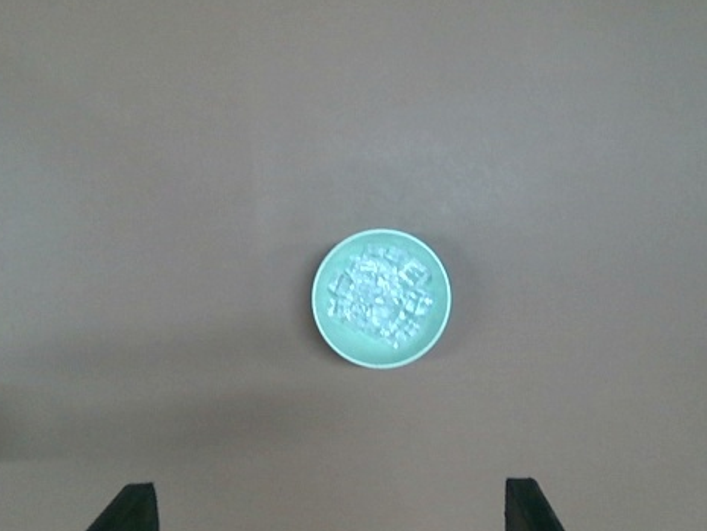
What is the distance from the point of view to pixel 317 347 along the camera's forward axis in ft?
2.036

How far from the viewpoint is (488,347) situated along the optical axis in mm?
624

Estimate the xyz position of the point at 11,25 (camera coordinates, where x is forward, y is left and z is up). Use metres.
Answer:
(0.602, 0.344, 0.242)

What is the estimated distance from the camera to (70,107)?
606mm

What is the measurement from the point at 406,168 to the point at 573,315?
0.785 feet

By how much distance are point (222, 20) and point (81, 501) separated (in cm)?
52.3

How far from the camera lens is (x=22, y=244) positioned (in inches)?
24.02

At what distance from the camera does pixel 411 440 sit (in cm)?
62.6

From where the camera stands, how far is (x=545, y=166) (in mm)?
618

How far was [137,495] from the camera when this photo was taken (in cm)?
14.1

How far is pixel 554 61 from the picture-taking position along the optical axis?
61.4 centimetres

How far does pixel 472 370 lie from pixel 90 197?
0.436 m

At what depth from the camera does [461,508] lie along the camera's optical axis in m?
0.631

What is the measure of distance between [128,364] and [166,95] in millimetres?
281

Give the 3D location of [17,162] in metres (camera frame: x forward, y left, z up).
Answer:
(0.607, 0.342, 0.105)

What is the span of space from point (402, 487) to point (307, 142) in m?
0.380

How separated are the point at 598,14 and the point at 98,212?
56.1cm

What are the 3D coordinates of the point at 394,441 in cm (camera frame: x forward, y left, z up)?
(62.6, -4.4, -18.9)
